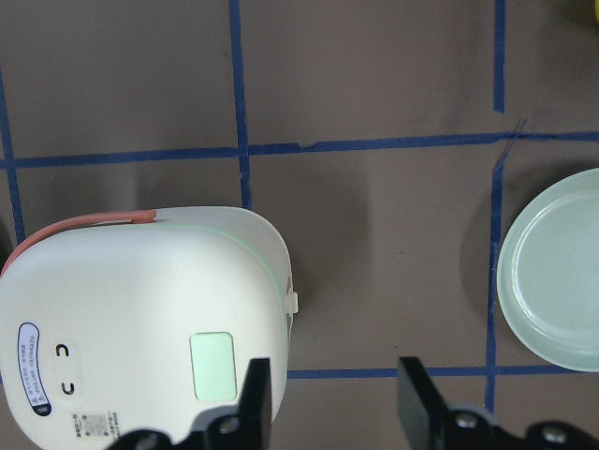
camera-to-spot at pixel (416,242) distance = 43.6 cm
the spot at pixel (38,186) depth value = 44.8 cm
the spot at pixel (89,398) depth value = 27.2 cm
